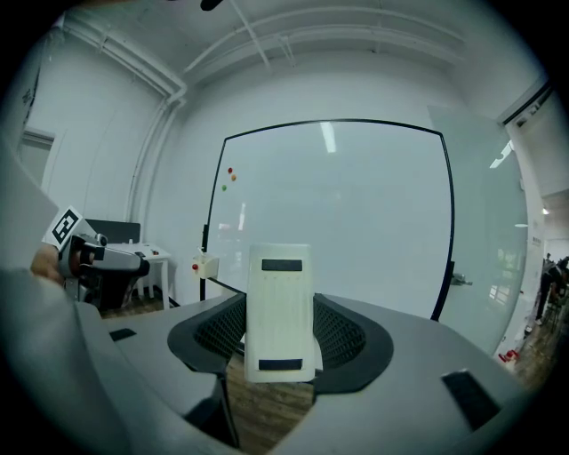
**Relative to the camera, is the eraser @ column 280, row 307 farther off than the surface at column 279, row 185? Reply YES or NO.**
NO

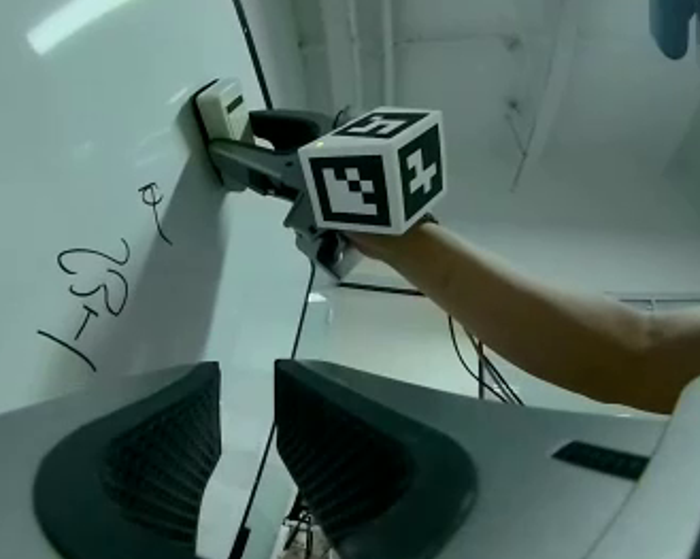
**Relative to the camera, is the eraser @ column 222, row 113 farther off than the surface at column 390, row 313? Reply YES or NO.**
NO

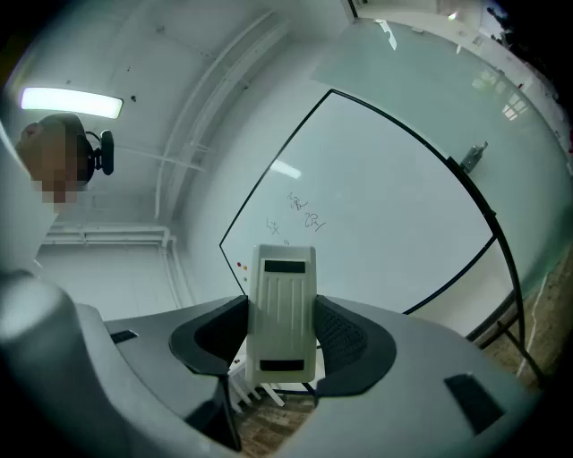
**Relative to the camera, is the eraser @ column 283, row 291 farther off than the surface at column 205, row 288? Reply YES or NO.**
NO

